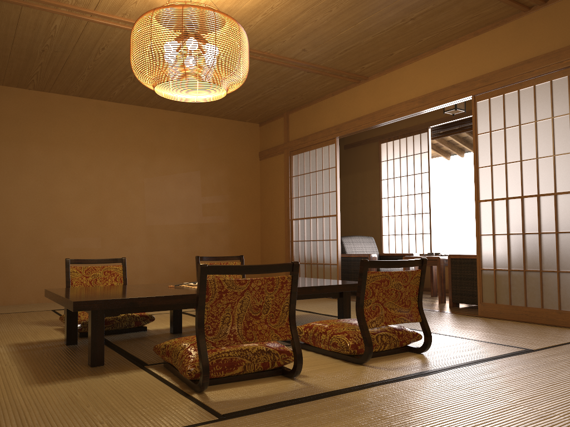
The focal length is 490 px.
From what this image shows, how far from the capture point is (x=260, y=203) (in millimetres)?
7430

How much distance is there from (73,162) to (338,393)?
5062 mm

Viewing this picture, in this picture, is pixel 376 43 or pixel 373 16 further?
pixel 376 43

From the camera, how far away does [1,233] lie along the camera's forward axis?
5.56 m

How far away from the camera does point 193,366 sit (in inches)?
84.1

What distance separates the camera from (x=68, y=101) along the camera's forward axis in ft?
19.7

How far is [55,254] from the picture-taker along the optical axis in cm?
585

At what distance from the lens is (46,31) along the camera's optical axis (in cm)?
427

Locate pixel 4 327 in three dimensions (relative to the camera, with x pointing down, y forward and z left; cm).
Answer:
(83, 394, 224)

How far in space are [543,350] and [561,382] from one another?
2.38 feet

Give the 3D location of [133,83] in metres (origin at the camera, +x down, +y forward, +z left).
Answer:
(-1.59, 5.60, 1.72)

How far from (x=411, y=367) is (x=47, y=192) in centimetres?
493

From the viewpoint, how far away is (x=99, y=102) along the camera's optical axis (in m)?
6.21

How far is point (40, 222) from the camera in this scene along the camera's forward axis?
19.0 ft

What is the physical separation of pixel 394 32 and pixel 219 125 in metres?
3.38

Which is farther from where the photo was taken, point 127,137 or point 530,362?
point 127,137

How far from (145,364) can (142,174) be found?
4.25 meters

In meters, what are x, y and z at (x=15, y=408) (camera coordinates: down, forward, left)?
(0.71, 1.90, 1.04)

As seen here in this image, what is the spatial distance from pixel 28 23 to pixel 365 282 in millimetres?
3574

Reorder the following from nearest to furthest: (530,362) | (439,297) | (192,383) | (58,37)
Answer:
(192,383) → (530,362) → (58,37) → (439,297)

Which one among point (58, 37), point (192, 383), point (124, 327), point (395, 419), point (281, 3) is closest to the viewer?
point (395, 419)

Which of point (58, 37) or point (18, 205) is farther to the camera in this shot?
point (18, 205)

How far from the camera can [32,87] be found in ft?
18.7
